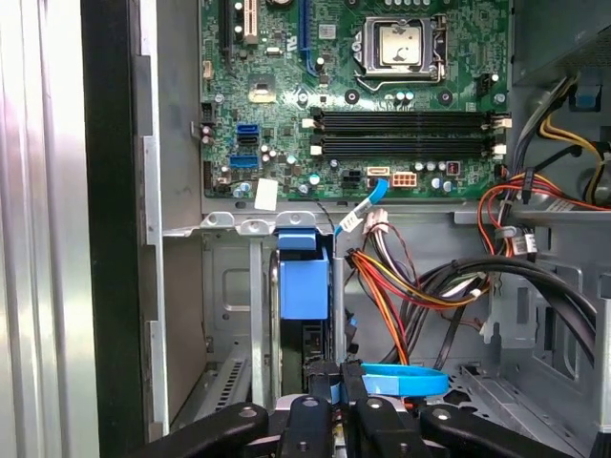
**Question:** depth of the surface at x=49, y=314
[A] 0.543 m
[B] 0.334 m
**Answer:** [B]

**Question:** depth of the disk @ x=307, y=287
[A] 0.171 m
[B] 0.117 m
**Answer:** [A]

**Question:** depth of the surface at x=84, y=369
[A] 0.338 m
[B] 0.594 m
[C] 1.839 m
[D] 1.045 m
**Answer:** [A]

